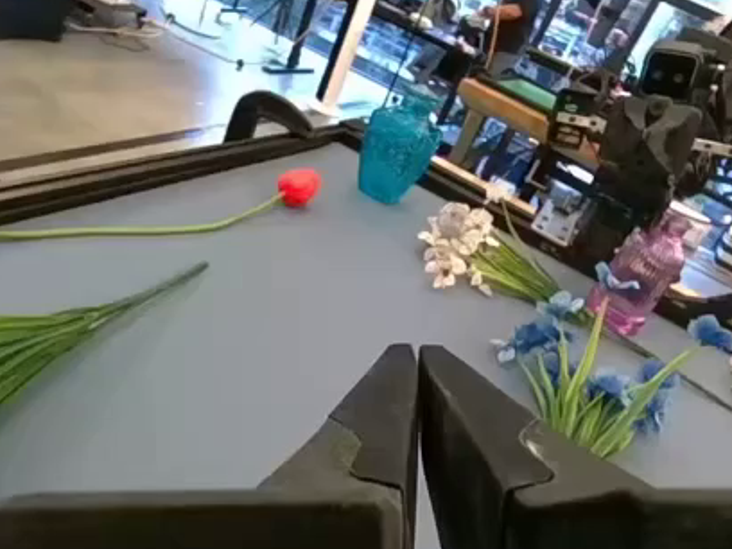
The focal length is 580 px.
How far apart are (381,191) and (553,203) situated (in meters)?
0.328

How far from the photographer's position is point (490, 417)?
0.075 m

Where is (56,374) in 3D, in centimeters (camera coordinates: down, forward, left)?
(4.9, 28.6, 15.4)

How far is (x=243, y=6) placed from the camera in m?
4.733

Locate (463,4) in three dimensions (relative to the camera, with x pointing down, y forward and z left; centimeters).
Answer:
(-192.9, 413.4, -69.7)

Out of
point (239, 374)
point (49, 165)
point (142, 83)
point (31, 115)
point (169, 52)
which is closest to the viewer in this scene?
point (239, 374)

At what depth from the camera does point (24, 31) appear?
312.1 centimetres

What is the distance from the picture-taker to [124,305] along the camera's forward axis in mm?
336

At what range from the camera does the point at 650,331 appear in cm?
65.2

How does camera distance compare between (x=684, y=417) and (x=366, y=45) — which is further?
(x=366, y=45)

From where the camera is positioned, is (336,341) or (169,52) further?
(169,52)

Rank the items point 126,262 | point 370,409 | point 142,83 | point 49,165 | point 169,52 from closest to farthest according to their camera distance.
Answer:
point 370,409
point 126,262
point 49,165
point 142,83
point 169,52

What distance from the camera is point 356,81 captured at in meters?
4.287

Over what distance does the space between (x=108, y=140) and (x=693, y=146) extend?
97.36 inches

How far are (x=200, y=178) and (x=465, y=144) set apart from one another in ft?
5.455

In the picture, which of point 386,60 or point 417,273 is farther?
point 386,60

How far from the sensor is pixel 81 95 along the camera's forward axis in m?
2.812

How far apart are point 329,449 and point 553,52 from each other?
373.9 centimetres

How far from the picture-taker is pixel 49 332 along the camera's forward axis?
27.6 centimetres

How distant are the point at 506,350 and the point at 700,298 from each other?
0.381 m

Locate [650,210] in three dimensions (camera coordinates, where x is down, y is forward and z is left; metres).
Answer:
(-0.073, 0.667, -0.327)

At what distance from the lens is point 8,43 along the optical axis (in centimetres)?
303.0

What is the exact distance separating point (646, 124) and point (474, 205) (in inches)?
10.52
